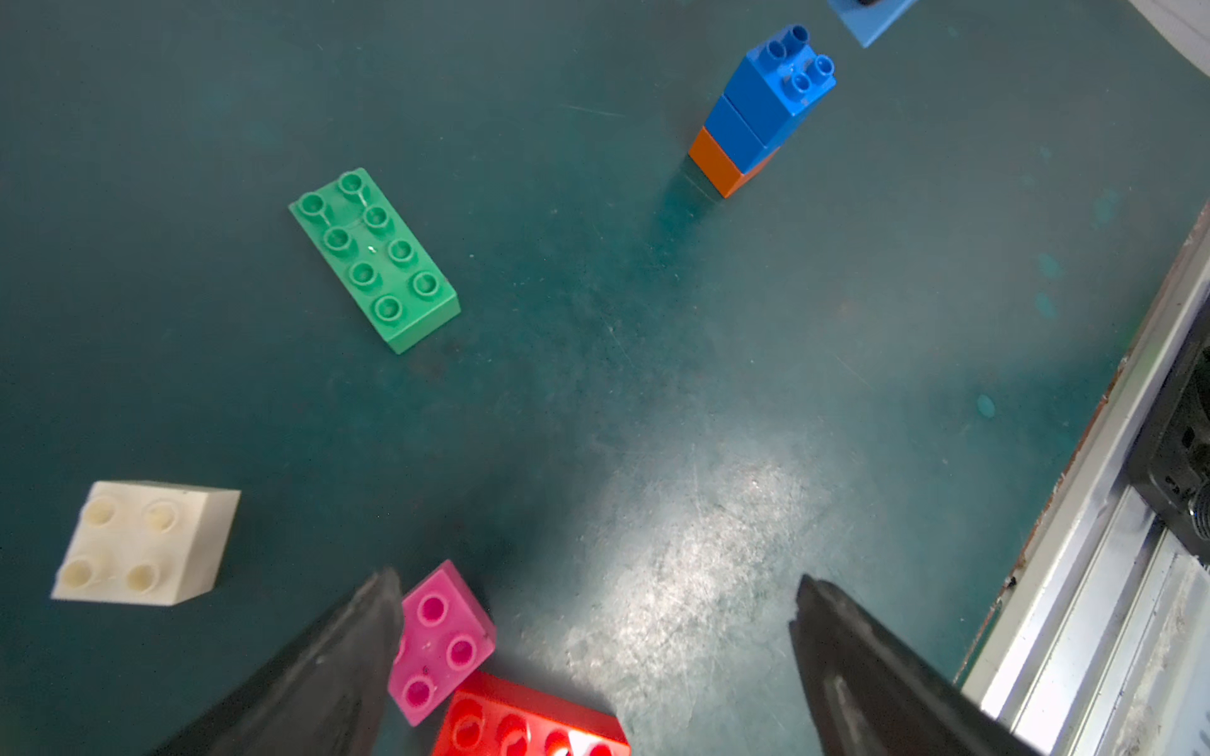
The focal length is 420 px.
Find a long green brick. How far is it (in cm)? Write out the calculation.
Pixel: (373, 259)
Opposite edges: (342, 282), (411, 231)
Apparent size = √((411 - 342)² + (282 - 231)²) = 86 px
Actual size ≈ 3.1 cm
Distance = focal length · actual size / apparent size = 420 · 3.1 / 86 = 15.1 cm
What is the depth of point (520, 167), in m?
0.20
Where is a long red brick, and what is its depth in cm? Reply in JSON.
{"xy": [530, 719], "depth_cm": 13.9}
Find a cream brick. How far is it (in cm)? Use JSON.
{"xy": [143, 543], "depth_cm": 12.8}
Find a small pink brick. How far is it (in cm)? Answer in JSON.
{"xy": [442, 641], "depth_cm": 13.7}
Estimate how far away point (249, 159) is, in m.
0.17
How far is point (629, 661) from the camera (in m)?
0.17
